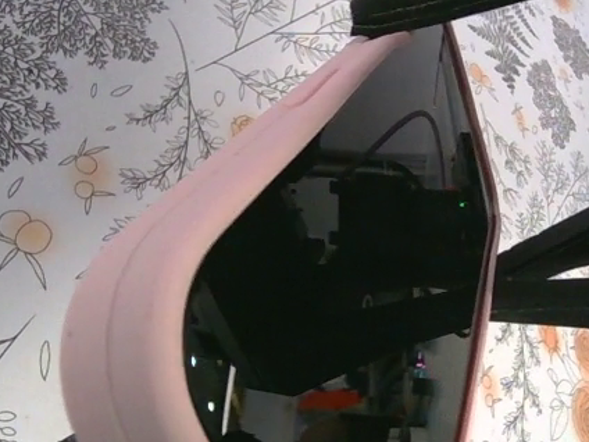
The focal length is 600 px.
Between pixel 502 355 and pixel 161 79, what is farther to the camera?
pixel 502 355

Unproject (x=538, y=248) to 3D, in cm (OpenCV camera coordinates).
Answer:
(6.9, 0.8, 16.2)

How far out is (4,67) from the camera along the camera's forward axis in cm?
20.6

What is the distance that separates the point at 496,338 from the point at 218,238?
0.889ft

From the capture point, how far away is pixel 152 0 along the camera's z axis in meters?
0.247

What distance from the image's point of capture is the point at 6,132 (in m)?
0.200

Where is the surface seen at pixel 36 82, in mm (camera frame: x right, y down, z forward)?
(-82, -45, 211)

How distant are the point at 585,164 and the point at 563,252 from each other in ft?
0.980

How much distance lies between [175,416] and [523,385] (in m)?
0.288

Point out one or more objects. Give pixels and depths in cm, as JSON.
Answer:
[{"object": "phone case", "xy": [134, 317], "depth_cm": 5.2}]

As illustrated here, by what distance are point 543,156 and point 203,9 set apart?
0.245 meters

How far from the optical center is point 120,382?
0.169ft

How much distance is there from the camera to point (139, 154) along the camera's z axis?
0.222m

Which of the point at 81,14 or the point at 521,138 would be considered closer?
the point at 81,14

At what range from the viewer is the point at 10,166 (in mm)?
197

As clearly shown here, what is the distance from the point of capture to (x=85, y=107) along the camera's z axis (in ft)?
0.711

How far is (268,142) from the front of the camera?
0.072 m

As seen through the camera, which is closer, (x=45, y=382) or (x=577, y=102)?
(x=45, y=382)
